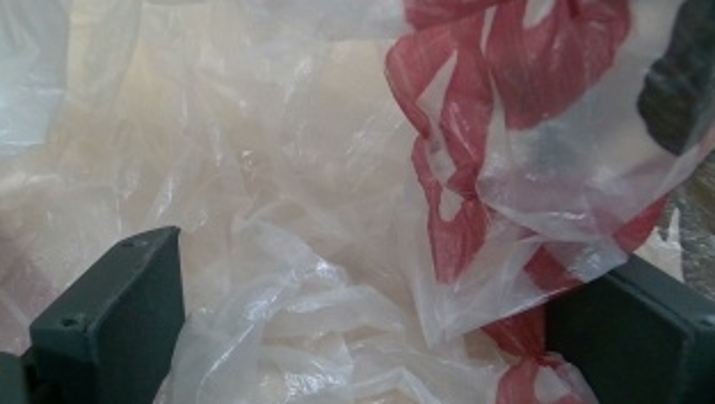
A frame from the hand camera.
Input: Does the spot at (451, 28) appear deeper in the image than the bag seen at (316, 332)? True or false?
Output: False
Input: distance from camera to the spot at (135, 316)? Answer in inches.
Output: 2.9 inches
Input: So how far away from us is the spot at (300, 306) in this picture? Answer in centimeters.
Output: 10.1 centimeters
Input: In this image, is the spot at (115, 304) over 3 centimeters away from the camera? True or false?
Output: True
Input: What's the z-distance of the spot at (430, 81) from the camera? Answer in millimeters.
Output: 75 millimeters
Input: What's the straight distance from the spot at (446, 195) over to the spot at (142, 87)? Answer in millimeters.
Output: 107 millimeters
